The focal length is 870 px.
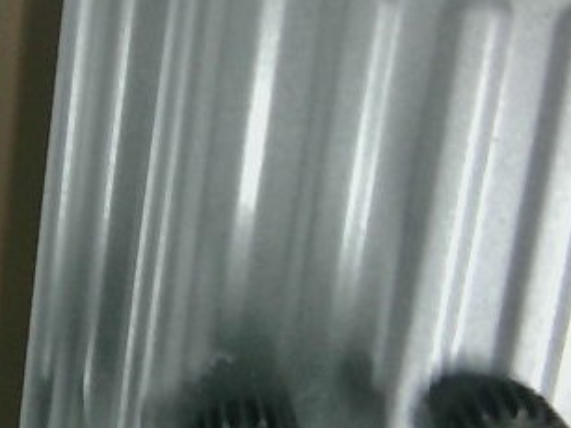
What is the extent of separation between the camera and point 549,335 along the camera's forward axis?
0.547ft

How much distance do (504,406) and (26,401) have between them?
85 mm

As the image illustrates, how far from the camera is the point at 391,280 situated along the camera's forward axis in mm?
162

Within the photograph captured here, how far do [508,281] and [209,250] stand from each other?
5.5 cm

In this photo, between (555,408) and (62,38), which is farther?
(555,408)

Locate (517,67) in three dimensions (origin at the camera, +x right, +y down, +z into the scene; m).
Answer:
(0.041, -0.026, 0.157)

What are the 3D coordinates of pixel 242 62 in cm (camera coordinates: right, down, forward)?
(-0.8, -2.7, 15.2)

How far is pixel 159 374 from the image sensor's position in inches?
6.34

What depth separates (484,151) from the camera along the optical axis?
0.521 ft

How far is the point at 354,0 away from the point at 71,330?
0.08m

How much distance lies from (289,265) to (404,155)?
0.094 ft

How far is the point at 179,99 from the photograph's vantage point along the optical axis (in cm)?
15.1

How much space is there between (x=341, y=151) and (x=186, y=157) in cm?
2.8

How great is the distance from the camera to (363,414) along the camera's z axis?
166 millimetres

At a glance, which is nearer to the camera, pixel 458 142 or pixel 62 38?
pixel 62 38

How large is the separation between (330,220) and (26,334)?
60 millimetres

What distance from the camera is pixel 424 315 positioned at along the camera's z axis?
0.16 m

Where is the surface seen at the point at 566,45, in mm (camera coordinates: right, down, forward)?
(49, -30, 157)

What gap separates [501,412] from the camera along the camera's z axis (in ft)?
0.52

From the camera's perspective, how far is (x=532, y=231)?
0.16 metres
